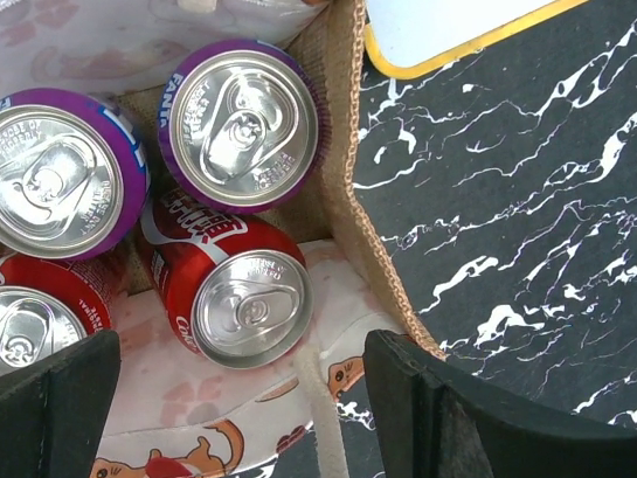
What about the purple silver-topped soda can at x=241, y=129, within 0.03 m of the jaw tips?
no
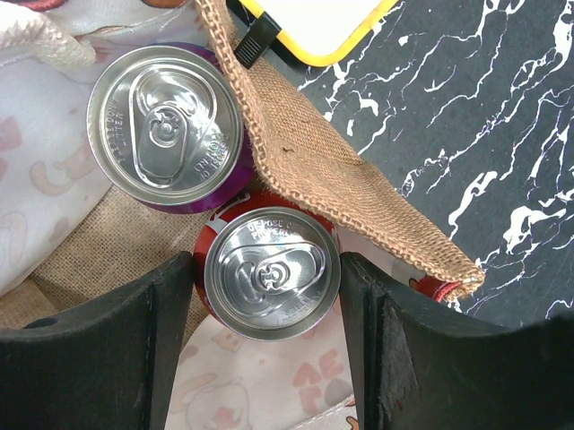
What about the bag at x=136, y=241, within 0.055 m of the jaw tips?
no
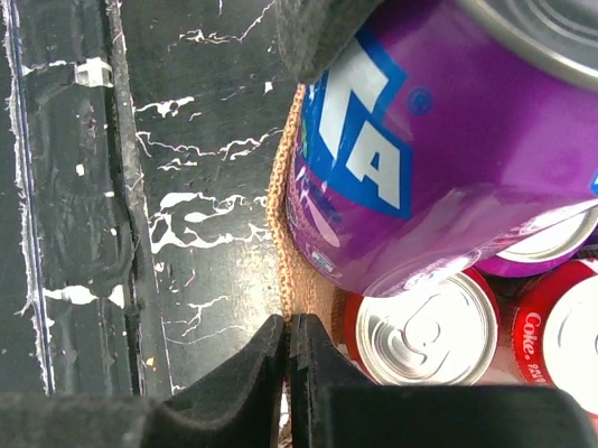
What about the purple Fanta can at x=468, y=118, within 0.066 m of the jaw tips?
no
